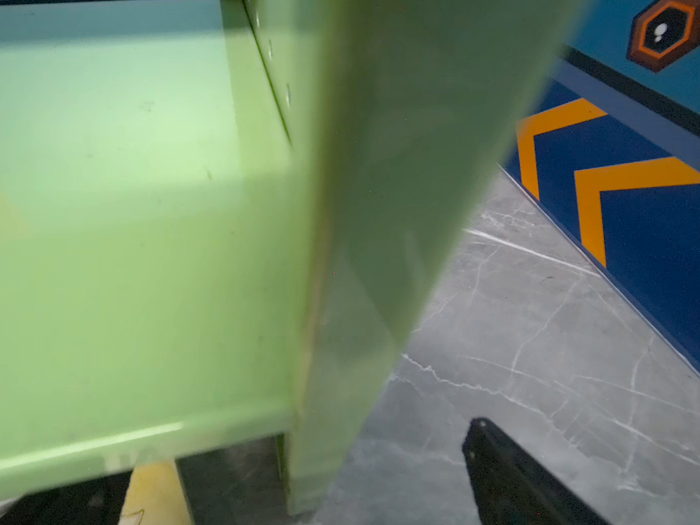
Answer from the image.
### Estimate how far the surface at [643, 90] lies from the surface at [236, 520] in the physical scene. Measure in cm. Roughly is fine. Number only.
36

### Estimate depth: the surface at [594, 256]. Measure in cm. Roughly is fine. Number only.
34

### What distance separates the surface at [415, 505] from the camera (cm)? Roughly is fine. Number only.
16

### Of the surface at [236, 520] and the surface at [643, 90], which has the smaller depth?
surface at [236, 520]

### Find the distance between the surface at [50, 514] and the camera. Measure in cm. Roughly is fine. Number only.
6

